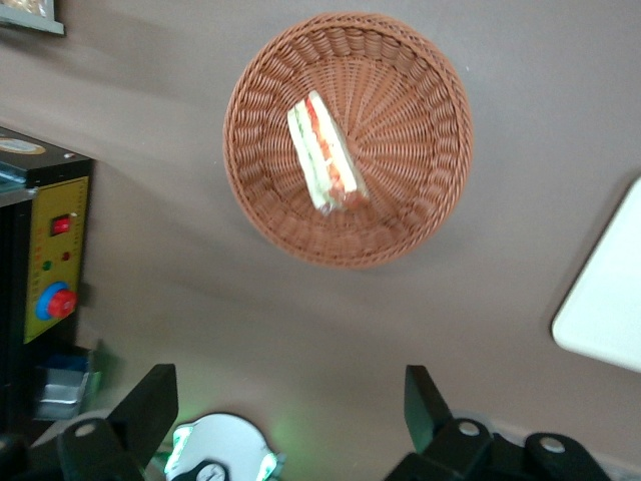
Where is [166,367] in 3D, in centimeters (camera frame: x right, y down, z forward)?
(-5.7, 4.5, 14.2)

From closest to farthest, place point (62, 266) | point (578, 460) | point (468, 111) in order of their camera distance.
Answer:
point (578, 460) < point (468, 111) < point (62, 266)

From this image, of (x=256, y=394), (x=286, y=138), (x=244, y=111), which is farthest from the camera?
(x=256, y=394)

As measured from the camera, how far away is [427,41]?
415 millimetres

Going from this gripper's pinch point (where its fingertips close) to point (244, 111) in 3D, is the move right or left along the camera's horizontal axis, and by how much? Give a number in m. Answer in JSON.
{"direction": "left", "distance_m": 0.083}

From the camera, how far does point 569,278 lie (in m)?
0.531

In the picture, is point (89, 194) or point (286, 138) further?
point (89, 194)

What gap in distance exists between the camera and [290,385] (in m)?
0.641

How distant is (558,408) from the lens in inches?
23.61

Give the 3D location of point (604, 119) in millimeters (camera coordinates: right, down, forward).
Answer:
(338, -151, 464)

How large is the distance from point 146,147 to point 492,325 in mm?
554

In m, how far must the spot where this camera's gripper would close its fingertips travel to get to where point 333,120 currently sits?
0.349

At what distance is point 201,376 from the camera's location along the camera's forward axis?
65.4 cm

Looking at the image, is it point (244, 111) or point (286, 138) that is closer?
point (244, 111)

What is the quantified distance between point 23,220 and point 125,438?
449 millimetres

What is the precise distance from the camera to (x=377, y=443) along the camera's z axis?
0.661 m

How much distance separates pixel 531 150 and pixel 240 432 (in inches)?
23.87

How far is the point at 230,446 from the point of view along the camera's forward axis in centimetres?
61.7

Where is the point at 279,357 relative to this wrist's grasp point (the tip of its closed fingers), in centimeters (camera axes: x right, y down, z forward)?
(-5.8, 12.7, 46.2)

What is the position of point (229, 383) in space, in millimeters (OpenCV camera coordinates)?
(-157, 232, 653)

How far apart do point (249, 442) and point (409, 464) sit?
640 mm

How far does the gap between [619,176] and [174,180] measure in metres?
0.584

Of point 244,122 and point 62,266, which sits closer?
point 244,122

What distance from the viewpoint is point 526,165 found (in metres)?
0.490

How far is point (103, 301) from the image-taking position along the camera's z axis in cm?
62.7

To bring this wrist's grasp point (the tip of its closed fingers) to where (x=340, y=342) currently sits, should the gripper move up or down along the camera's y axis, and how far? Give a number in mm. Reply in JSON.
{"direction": "down", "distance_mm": 98}

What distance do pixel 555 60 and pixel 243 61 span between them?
1.223ft
